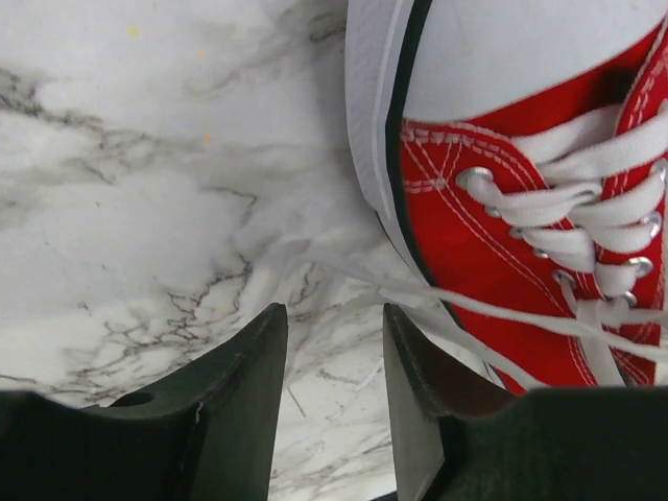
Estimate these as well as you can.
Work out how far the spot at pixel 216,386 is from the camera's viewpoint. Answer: 0.081 metres, roughly.
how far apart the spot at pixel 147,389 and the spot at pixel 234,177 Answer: Close to 0.077 metres.
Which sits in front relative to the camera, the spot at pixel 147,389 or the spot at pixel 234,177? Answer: Looks like the spot at pixel 147,389.
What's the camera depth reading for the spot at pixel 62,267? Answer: The spot at pixel 62,267 sits about 0.145 metres away.
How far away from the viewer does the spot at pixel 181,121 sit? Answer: Looks like 0.128 metres.
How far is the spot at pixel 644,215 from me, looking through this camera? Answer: It's roughly 0.119 metres from the lens.
